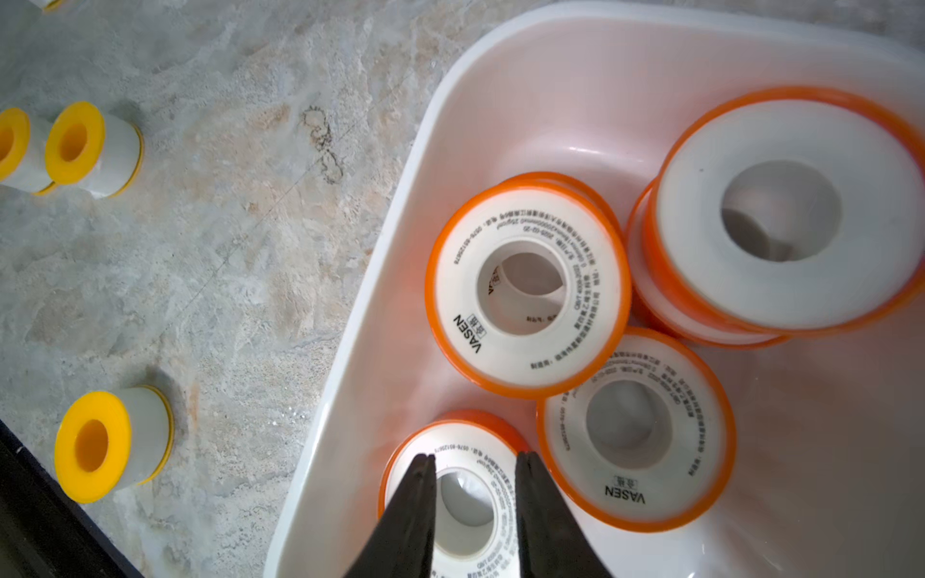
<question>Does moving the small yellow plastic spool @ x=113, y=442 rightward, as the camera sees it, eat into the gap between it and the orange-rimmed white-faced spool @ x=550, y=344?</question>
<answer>Yes.</answer>
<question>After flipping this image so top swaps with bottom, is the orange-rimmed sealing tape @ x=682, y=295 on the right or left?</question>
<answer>Right.</answer>
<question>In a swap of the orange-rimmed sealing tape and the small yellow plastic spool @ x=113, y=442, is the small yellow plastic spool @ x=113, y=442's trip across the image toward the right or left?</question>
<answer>Right.</answer>
